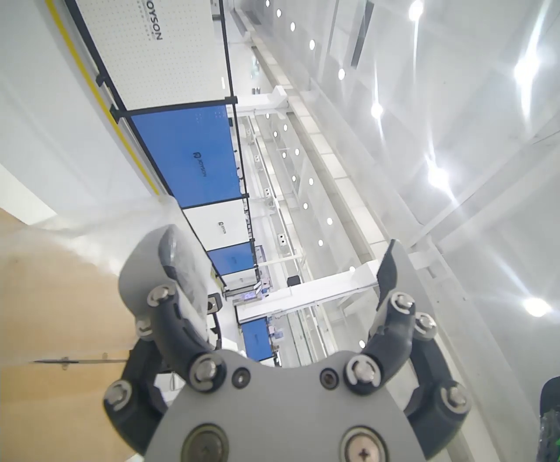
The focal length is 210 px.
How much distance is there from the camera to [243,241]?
14.466 feet

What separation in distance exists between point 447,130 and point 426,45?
1.655 meters

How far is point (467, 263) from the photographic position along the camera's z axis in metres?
3.933

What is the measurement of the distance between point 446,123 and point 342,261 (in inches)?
167.92

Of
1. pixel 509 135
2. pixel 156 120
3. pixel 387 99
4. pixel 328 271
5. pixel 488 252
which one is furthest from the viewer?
pixel 328 271

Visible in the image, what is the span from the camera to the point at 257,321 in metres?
6.144

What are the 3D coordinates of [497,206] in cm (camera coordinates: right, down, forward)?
(356.8, -41.3, 329.3)

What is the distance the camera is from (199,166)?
2703 mm

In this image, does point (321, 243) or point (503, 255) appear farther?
point (321, 243)

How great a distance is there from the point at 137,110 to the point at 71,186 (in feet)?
3.782

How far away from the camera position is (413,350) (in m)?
0.078

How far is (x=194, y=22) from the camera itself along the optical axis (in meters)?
1.571

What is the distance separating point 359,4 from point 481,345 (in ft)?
25.667

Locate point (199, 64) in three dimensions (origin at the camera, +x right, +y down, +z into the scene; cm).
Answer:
(-77.9, -151.8, 182.4)

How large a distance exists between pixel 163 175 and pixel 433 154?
484.3cm

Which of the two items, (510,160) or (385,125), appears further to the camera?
(385,125)

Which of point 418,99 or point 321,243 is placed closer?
point 418,99

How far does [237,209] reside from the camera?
3608 mm

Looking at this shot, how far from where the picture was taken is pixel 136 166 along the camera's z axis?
7.429 ft

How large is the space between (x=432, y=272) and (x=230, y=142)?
195.34 inches

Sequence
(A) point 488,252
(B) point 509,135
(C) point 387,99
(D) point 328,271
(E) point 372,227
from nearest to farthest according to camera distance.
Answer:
1. (B) point 509,135
2. (A) point 488,252
3. (C) point 387,99
4. (E) point 372,227
5. (D) point 328,271

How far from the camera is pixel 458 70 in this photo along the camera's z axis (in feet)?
10.701

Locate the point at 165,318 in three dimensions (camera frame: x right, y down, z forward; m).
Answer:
(-0.042, 0.031, 0.071)
